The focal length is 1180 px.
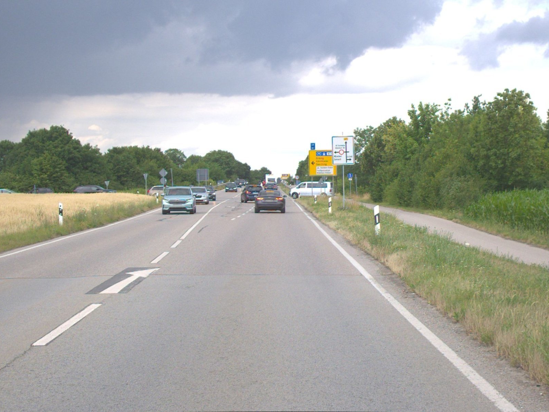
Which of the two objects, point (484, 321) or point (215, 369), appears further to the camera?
point (484, 321)

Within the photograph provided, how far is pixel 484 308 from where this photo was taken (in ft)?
41.5

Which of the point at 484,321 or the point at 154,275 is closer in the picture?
the point at 484,321

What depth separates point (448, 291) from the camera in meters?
14.9

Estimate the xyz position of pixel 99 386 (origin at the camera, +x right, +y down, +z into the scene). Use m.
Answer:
(-1.35, 1.38, 9.08)

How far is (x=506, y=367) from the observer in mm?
9970

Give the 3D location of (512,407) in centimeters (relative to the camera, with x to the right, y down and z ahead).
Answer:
(166, 139, 818)

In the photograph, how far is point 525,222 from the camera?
43547mm

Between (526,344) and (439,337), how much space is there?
1836 mm

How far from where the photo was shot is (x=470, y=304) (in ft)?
44.6

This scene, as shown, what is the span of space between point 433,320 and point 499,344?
8.73 ft

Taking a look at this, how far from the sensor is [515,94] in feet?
204

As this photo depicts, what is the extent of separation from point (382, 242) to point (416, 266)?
6243 millimetres

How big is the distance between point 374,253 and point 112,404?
59.5 ft

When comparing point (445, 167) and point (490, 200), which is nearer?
point (490, 200)

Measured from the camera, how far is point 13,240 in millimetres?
32077

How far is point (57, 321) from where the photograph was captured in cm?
1338

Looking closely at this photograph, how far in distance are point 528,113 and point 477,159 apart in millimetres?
8979

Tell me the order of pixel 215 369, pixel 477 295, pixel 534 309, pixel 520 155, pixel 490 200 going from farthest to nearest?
1. pixel 520 155
2. pixel 490 200
3. pixel 477 295
4. pixel 534 309
5. pixel 215 369

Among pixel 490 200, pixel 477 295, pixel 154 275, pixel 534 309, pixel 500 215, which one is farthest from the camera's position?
pixel 490 200

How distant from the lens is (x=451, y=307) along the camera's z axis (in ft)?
46.5

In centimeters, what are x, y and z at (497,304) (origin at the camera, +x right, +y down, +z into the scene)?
(245, 107, 1292)

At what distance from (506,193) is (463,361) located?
45789 mm
